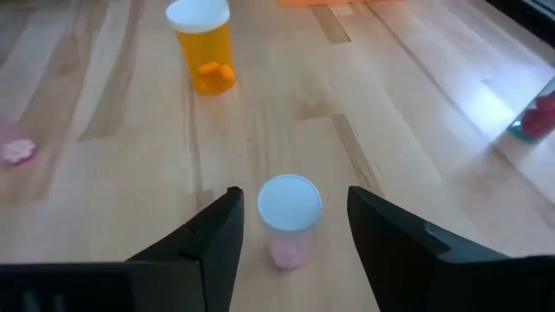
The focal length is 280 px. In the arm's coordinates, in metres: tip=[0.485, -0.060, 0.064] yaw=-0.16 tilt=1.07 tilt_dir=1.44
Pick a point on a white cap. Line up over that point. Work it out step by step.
White cap: at (290, 204)
Where the gripper would land: (302, 204)
Offset right in the image ≈ -0.005 m
Offset up in the image ≈ 0.000 m
Image right, in the arm's axes = (cos(yaw), sin(yaw)) = (cos(-0.16), sin(-0.16)) = (0.987, -0.159)
Image up, in the arm's axes = (-sin(yaw), cos(yaw)) = (0.159, 0.987)
Move = offset right * image right + offset up * image up = -0.005 * (0.987, -0.159) + 0.000 * (0.159, 0.987) = (-0.005, 0.001) m
New position = tip + move = (0.485, -0.060) + (-0.005, 0.001) = (0.480, -0.059) m
Length of the move = sqrt((-0.005)^2 + 0.001^2) = 0.005 m
Lined up before the move (within 0.02 m)? 0.005 < 0.02, so yes
